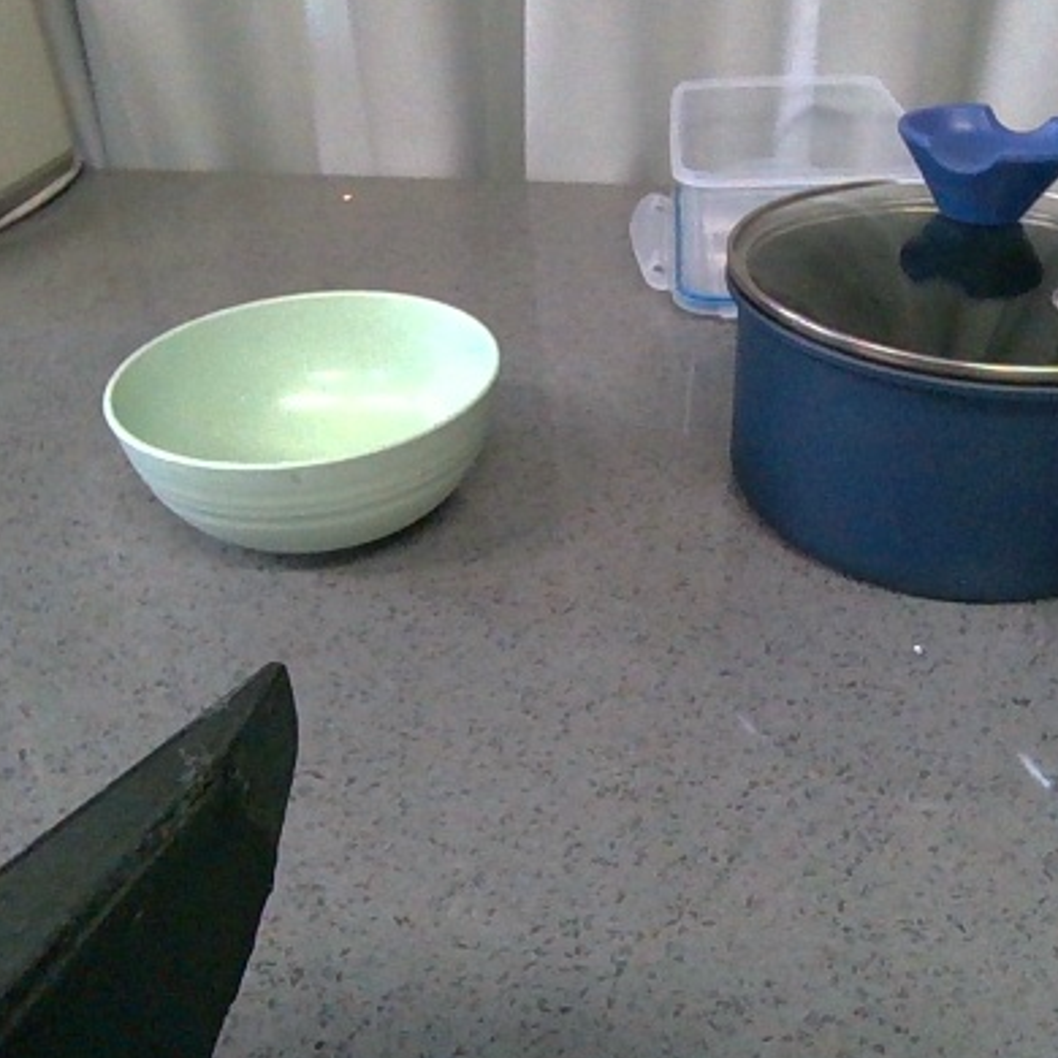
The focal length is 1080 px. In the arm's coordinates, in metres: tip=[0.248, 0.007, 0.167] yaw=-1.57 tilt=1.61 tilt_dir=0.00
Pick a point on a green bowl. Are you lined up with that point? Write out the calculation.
Green bowl: pixel (299, 424)
Going straight down, the gripper lands: below the image
Error right in the image ≈ -0.144 m
Error up in the image ≈ 0.309 m
Image right, in the arm's axes = (cos(yaw), sin(yaw)) = (cos(-1.57), sin(-1.57)) = (0.001, -1.000)
Image up, in the arm's axes = (-sin(yaw), cos(yaw)) = (1.000, 0.001)
Move = error right * image right + error up * image up = -0.144 * (0.001, -1.000) + 0.309 * (1.000, 0.001) = (0.309, 0.144) m
Goal = tip + move = (0.248, 0.007) + (0.309, 0.144) = (0.557, 0.151) m
Length of the move = sqrt(0.309^2 + 0.144^2) = 0.341 m
Lined up (within 0.02 m)? 0.341 >= 0.02, so no
